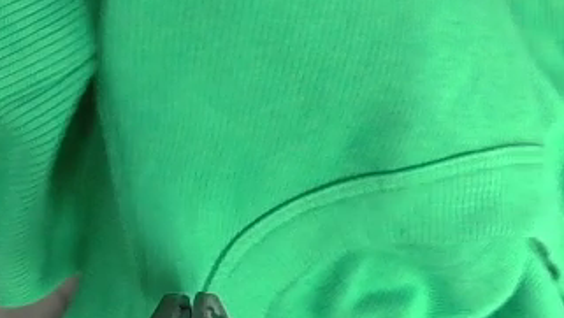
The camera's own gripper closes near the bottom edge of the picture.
**Question:** How much reach is still needed along the approach axis to get level with the green fabric at pixel (366, 116)? I need it in metres. Round it.
**Answer:** Approx. 0.03 metres.

**Question:** Left/right offset of the green fabric at pixel (366, 116) with respect to the end effector? I need it in metres. Round it.
**Answer:** 0.04 metres to the right, more or less.

